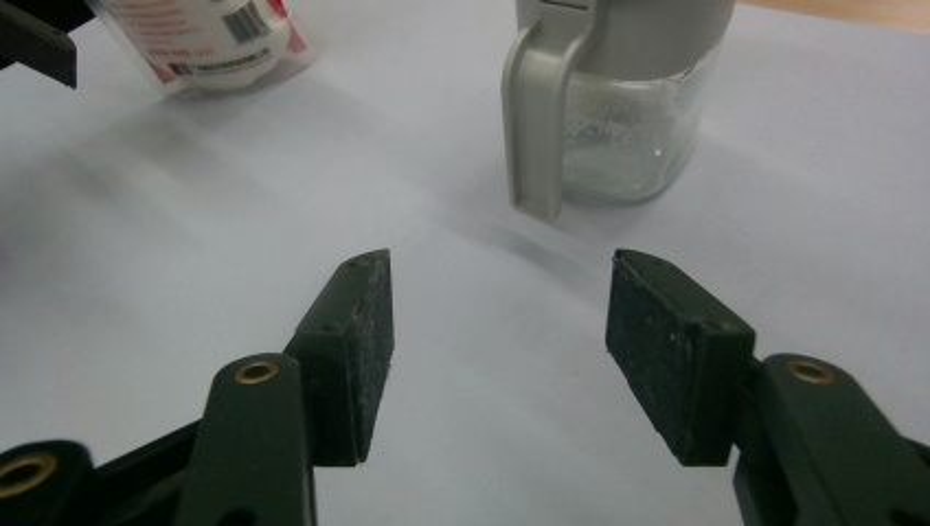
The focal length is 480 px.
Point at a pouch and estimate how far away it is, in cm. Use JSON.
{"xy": [202, 33], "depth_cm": 29.1}
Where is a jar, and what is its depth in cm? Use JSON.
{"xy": [621, 108], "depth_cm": 18.6}
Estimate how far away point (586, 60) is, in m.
0.162
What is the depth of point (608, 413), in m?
0.169
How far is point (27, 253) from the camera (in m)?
0.285
